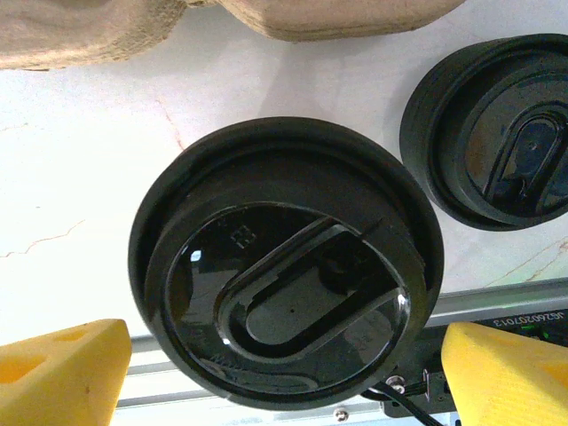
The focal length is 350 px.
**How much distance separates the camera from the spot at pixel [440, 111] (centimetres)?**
about 15.6 cm

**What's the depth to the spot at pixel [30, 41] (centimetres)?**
about 11.0 cm

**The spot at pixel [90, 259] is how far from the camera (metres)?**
about 0.220 m

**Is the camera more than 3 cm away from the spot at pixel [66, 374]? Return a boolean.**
true

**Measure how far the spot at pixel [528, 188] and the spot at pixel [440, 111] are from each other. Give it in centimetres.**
about 5.3 cm

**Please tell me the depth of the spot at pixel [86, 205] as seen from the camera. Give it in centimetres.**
about 20.8 cm

